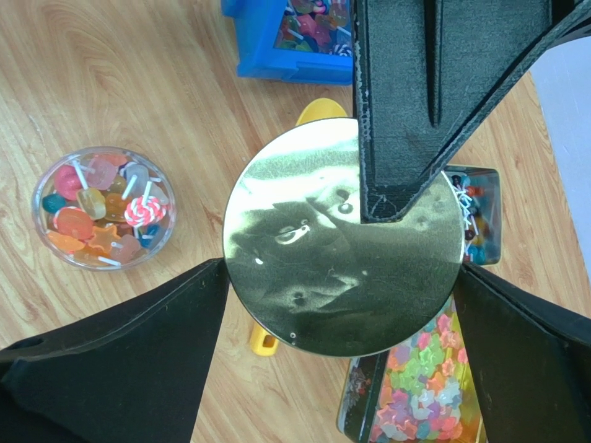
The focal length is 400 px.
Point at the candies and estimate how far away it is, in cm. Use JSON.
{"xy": [102, 207], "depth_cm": 26.9}
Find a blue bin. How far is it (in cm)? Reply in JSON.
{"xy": [266, 61], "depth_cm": 30.6}
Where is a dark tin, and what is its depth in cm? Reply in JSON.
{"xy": [495, 219], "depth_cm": 49.3}
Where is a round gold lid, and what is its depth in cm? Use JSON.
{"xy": [320, 269], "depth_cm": 13.4}
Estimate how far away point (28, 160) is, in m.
0.28
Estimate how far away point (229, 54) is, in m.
0.36
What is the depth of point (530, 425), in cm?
8.8
